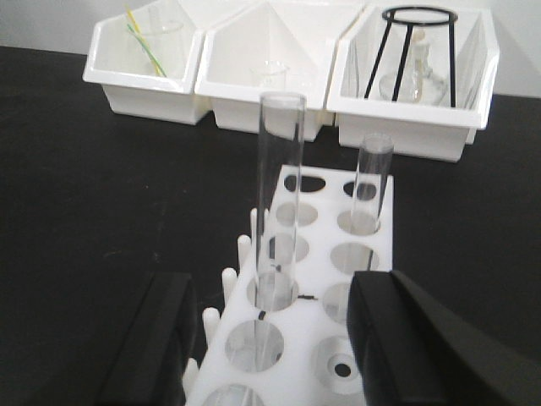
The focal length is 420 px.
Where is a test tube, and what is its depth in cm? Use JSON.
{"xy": [282, 109], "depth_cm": 15.3}
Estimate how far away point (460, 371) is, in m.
0.071
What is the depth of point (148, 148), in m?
0.501
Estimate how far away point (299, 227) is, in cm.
22.4
